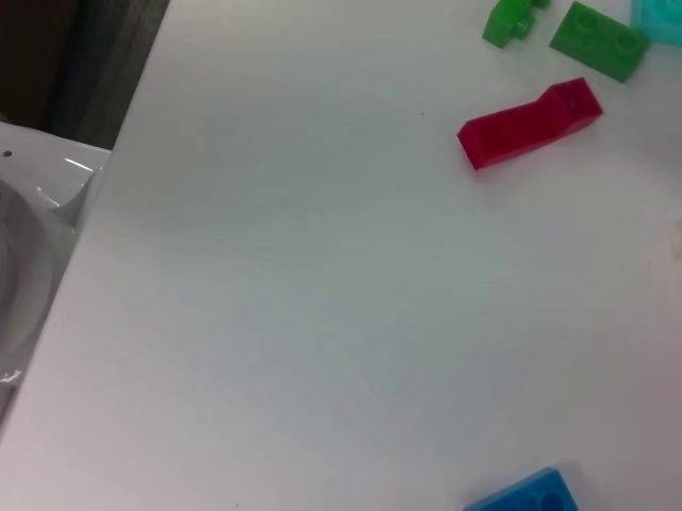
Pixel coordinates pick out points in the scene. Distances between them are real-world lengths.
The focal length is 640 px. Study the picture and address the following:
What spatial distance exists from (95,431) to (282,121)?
0.124 metres

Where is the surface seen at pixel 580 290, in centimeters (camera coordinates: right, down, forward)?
(8.0, 1.1, 22.2)

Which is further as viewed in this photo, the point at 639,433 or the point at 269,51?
the point at 269,51

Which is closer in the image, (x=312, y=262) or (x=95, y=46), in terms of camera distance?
(x=312, y=262)

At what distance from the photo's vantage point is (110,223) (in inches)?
9.01

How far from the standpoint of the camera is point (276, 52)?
0.801 feet

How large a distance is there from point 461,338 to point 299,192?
7.7cm

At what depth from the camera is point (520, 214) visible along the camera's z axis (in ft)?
0.751

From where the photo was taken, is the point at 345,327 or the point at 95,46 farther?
the point at 95,46

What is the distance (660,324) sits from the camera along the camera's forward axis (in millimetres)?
219

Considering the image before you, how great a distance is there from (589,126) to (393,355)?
0.110 m

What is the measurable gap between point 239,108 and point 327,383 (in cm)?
10.6

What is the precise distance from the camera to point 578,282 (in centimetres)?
22.3

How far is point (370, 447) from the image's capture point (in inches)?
8.31

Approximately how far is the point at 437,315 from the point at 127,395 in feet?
0.351

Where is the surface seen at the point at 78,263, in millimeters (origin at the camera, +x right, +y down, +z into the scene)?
(-93, 2, 226)

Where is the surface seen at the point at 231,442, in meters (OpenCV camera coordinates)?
(-0.038, 0.060, 0.211)

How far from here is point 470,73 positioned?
241mm

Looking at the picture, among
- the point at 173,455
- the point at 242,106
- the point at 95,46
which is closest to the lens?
the point at 173,455

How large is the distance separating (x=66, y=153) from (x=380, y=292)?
0.606m

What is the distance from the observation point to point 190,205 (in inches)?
9.07

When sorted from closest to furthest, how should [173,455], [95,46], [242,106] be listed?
1. [173,455]
2. [242,106]
3. [95,46]

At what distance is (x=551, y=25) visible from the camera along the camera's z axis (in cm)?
24.6
